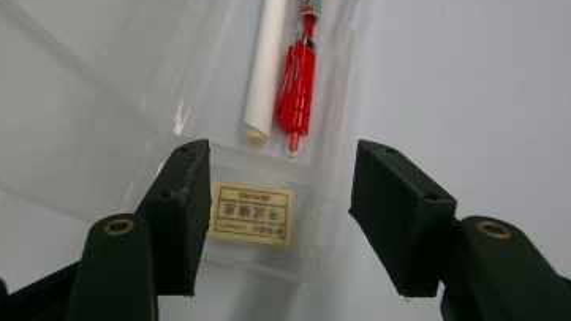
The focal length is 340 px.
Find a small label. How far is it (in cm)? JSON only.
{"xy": [252, 209], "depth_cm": 13.9}
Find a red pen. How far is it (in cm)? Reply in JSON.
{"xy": [293, 103], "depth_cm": 16.1}
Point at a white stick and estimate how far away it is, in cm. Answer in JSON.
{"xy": [266, 76], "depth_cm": 16.5}
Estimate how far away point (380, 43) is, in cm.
18.8
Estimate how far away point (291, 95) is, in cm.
16.3
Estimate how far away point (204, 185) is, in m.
0.090
